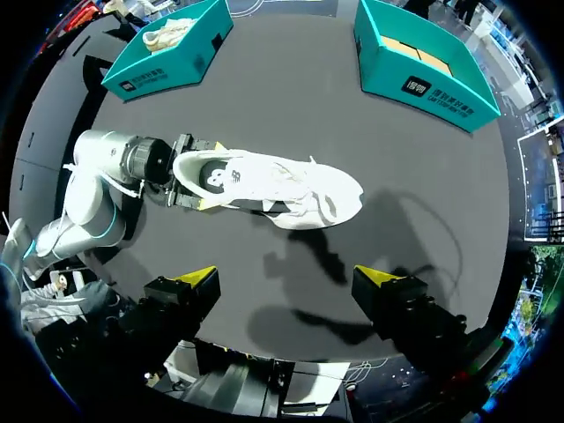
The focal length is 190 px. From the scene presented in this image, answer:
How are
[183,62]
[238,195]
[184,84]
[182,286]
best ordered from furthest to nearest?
[184,84]
[183,62]
[238,195]
[182,286]

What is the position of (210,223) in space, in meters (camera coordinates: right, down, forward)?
(-0.142, 0.038, 0.339)

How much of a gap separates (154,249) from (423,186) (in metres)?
0.605

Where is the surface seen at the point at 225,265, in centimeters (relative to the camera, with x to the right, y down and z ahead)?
(-11.2, 11.8, 33.0)

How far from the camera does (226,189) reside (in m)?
0.246

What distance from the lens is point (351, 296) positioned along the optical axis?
12.03 inches

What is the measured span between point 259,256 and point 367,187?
23.3 cm

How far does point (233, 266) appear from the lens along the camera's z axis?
328 millimetres

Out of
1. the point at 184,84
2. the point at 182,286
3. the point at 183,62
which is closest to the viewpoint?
the point at 182,286

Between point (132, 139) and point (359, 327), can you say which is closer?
point (132, 139)

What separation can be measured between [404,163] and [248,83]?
1.251 feet

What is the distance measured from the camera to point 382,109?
12.96 inches

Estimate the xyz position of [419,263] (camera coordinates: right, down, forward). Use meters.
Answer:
(0.278, 0.123, 0.297)

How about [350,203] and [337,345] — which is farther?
[337,345]

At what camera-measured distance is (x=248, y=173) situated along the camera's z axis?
24.5 centimetres

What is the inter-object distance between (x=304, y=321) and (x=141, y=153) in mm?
404

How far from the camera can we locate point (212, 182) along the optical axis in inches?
11.85

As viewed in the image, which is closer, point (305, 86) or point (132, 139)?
point (132, 139)

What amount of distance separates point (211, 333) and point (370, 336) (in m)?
0.348

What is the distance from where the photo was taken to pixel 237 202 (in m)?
0.264

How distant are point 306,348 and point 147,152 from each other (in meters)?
0.459

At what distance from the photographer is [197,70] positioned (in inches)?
13.47

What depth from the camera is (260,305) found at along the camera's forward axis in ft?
1.044
